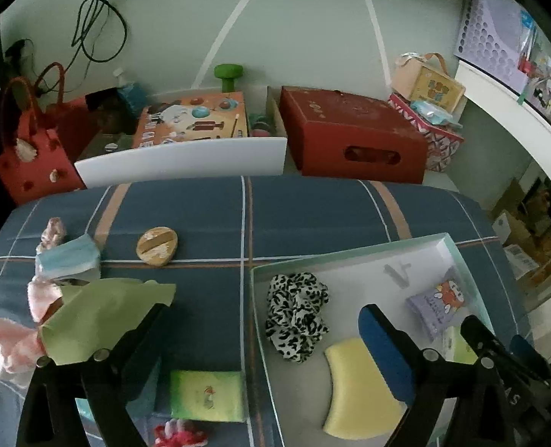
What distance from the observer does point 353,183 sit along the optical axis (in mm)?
369

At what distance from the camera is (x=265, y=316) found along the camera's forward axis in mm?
203

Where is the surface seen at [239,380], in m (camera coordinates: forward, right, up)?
(0.158, -0.028, -0.127)

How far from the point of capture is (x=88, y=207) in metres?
0.287

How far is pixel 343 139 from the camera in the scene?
0.426 meters

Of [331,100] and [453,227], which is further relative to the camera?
[331,100]

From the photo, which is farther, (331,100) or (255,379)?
(331,100)

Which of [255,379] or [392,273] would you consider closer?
[255,379]

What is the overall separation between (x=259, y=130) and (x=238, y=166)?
0.484ft

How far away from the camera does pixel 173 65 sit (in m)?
0.465

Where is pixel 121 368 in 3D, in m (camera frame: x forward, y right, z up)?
(0.055, -0.052, -0.048)

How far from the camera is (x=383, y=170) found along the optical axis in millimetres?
473

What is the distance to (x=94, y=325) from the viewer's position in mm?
102

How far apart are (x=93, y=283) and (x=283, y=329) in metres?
0.159

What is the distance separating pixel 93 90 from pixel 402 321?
825 millimetres

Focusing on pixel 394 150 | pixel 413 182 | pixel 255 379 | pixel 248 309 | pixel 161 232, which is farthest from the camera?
pixel 413 182

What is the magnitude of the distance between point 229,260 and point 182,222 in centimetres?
8.5

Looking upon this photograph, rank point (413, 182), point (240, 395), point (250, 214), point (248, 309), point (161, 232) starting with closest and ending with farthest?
point (240, 395), point (248, 309), point (161, 232), point (250, 214), point (413, 182)

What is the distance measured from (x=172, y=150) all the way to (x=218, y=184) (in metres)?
0.102

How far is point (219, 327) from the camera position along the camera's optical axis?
20.5 cm

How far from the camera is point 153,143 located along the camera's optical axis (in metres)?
0.382

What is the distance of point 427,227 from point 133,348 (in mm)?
394

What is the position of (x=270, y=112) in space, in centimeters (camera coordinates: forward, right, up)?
(51.5, -0.8, 26.5)
